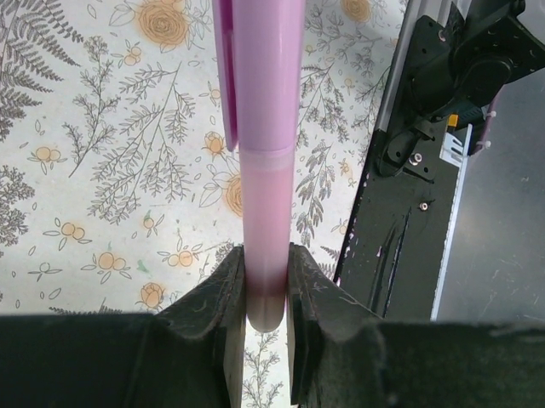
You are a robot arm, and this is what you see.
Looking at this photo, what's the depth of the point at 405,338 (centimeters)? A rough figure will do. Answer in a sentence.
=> The z-distance from the camera to the point at 405,338 is 3 centimeters.
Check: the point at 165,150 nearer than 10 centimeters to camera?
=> no
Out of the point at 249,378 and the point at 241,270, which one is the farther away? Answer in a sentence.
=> As for the point at 249,378 and the point at 241,270, the farther away is the point at 249,378.
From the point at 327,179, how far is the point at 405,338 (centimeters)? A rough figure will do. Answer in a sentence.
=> A straight line from the point at 327,179 to the point at 405,338 would be 34 centimeters long.
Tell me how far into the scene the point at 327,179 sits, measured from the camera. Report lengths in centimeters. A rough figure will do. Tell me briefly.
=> The point at 327,179 sits 37 centimeters from the camera.
